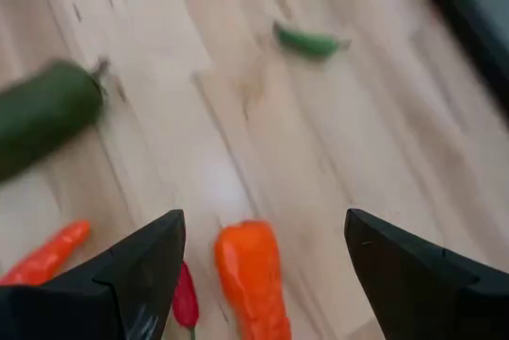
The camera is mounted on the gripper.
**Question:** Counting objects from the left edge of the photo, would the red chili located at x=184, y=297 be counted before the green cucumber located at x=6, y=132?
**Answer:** No.

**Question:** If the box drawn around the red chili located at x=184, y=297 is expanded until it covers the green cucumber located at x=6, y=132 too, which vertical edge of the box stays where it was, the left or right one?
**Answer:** Right.

